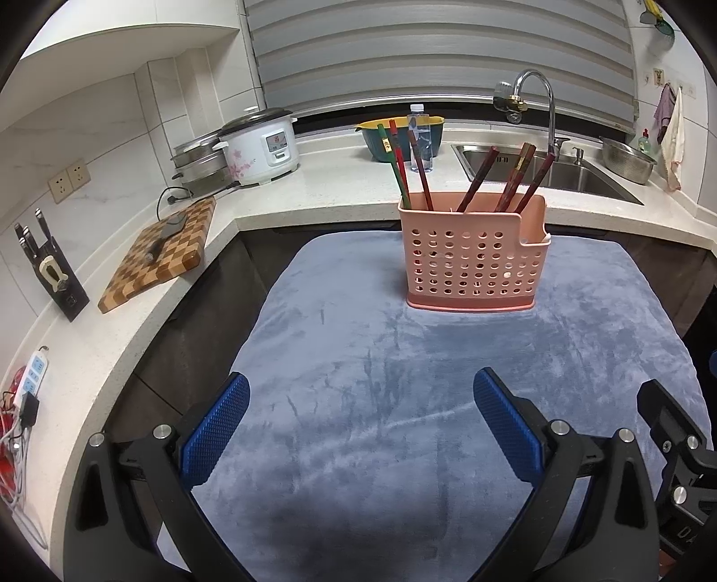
The distance between the lens and point (237, 198) is 73.9 cm.
Seen from the camera, point (391, 179) lies at a depth of 62.3 cm.
The camera's distance to point (409, 299) comes out to 37.2 cm.
The z-distance from the camera to point (386, 70) is 78.4 cm.
Relative to the camera, point (441, 343) sits at a depth of 31.4 cm.
From the camera's viewpoint, the closer of point (217, 117) and point (135, 173) is point (135, 173).
Point (135, 173) and point (386, 70) are 104.5 cm apart.
